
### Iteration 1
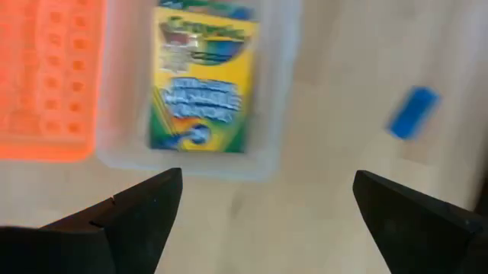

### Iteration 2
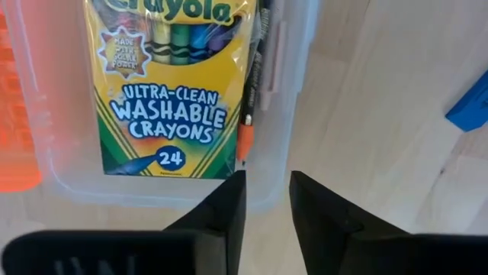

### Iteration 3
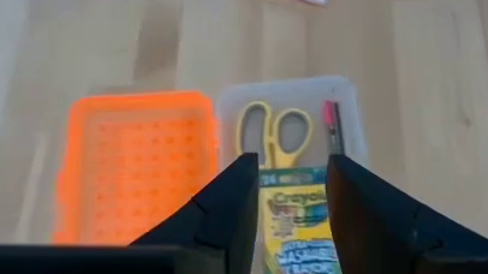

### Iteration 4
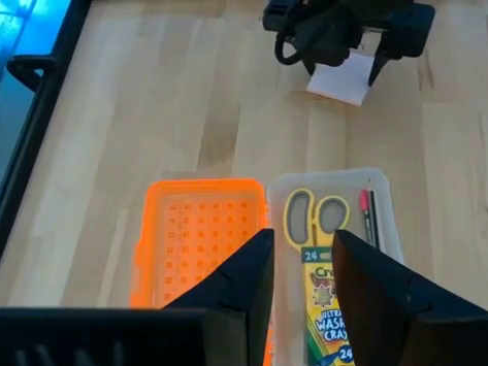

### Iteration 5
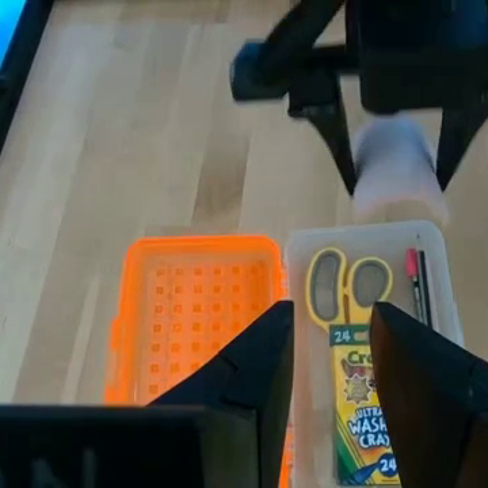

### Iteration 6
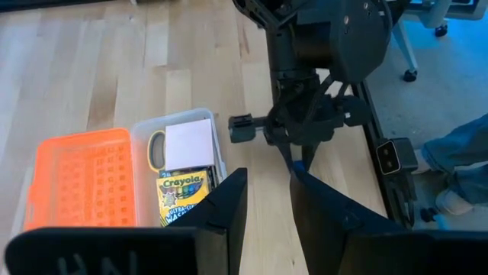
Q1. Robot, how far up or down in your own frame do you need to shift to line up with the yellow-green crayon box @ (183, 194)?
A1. 0.131 m down

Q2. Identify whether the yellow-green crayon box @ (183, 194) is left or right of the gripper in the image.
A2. Left

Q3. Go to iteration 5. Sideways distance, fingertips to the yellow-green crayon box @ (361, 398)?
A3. 0.038 m right

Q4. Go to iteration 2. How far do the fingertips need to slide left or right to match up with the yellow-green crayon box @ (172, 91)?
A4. 0.045 m left

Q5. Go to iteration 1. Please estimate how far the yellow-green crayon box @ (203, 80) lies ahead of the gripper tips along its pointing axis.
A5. Around 0.076 m

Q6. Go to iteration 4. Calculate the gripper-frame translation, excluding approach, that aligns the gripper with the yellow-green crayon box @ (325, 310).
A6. 0.037 m right, 0.161 m down

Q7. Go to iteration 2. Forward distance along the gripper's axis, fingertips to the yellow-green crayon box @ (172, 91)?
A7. Around 0.019 m

